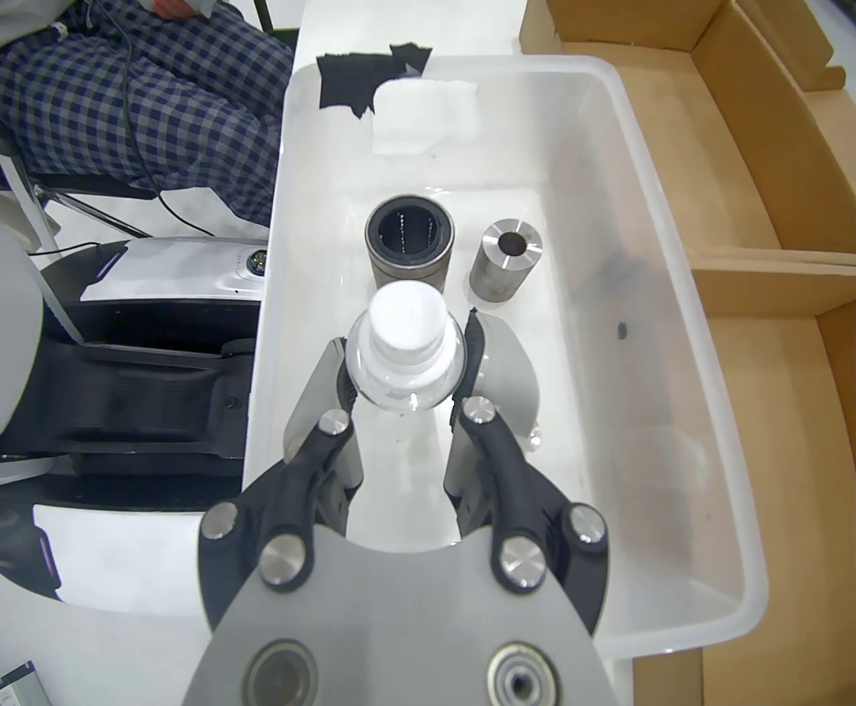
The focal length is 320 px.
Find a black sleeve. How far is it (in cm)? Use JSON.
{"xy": [409, 241], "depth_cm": 21.2}
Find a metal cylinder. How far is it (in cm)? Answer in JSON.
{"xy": [505, 261], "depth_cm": 19.7}
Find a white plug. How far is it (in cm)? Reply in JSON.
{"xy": [408, 328], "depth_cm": 8.6}
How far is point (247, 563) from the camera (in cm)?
6.4
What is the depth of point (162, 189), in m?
0.46
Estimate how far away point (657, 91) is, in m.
0.30
